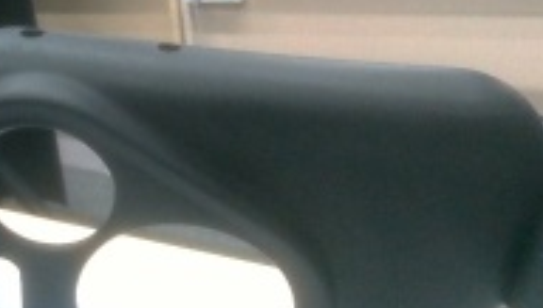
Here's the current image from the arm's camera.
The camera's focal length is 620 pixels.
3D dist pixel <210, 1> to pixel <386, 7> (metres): 0.47
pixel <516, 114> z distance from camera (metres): 0.08
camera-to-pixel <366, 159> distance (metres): 0.08
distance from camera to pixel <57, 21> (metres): 1.90
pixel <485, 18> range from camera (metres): 1.51
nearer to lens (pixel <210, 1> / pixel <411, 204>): pixel <411, 204>
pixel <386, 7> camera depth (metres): 1.57
